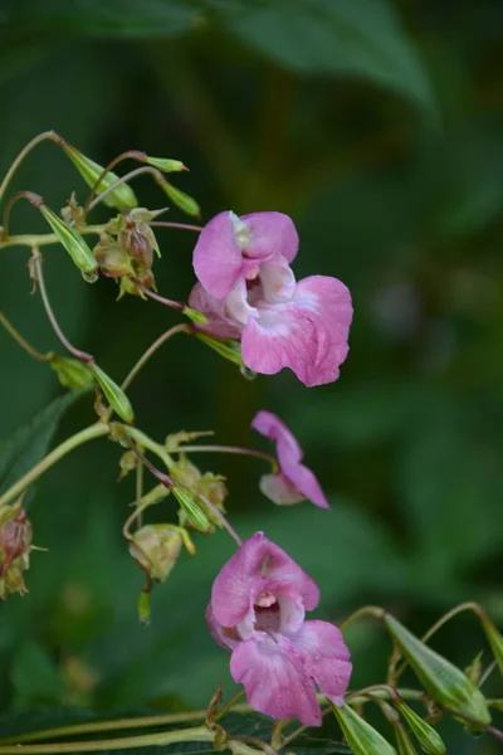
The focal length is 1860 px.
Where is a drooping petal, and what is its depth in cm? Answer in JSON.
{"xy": [302, 332], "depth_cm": 33.9}
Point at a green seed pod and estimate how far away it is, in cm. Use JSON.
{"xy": [439, 675], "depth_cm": 34.4}
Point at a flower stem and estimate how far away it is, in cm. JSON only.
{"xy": [52, 315], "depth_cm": 33.2}
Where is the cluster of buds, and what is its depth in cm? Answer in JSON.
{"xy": [128, 249], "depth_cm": 32.6}
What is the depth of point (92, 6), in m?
0.466
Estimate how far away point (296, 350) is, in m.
0.335
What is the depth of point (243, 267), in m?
0.344
